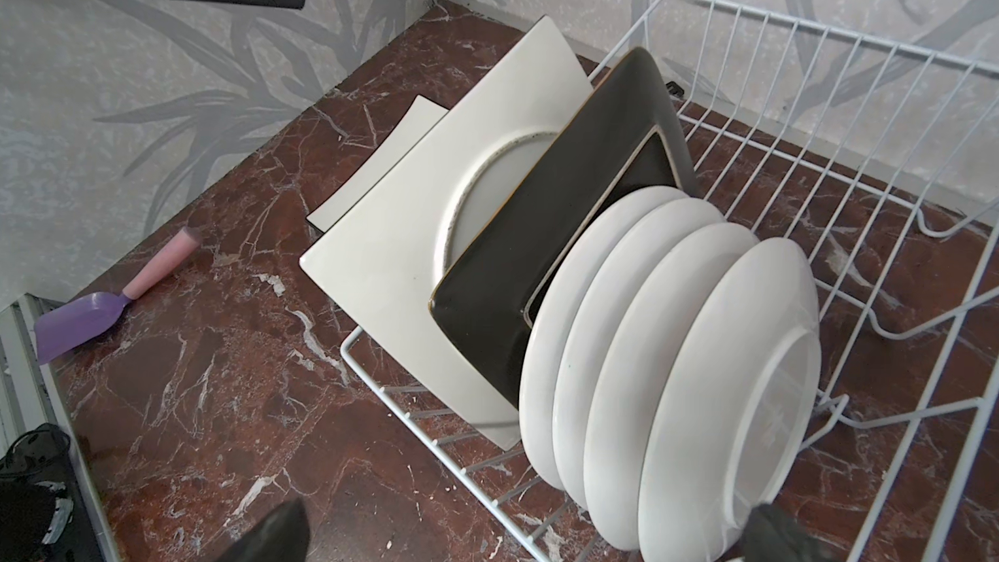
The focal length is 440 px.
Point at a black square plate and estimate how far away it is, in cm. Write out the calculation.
Location: (560, 228)
Endpoints: (461, 354), (674, 110)
Size in pixels = sqrt((674 - 461)^2 + (354 - 110)^2) = 324 px
True size: about 18.9 cm
Depth = focal length * true size / size in pixels = 440 * 18.9 / 324 = 25.7 cm
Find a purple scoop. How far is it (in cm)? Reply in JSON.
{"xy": [85, 323], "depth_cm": 51.0}
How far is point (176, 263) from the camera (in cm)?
54.0
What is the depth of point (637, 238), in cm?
23.6
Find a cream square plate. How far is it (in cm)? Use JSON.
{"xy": [384, 254], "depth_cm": 24.1}
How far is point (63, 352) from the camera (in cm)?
49.7
